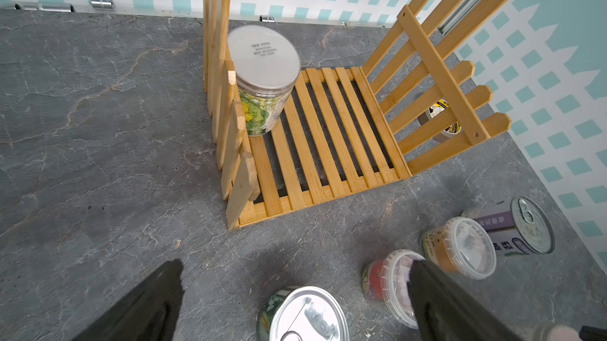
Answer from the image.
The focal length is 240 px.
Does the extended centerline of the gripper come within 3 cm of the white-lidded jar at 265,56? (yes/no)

No

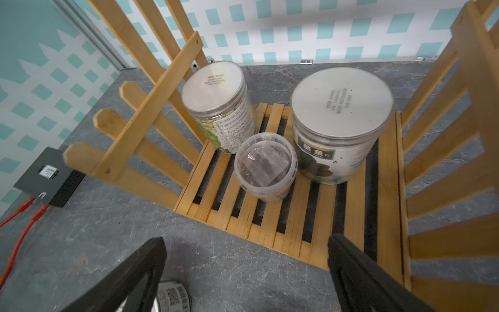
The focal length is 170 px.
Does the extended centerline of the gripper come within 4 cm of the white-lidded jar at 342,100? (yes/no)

No

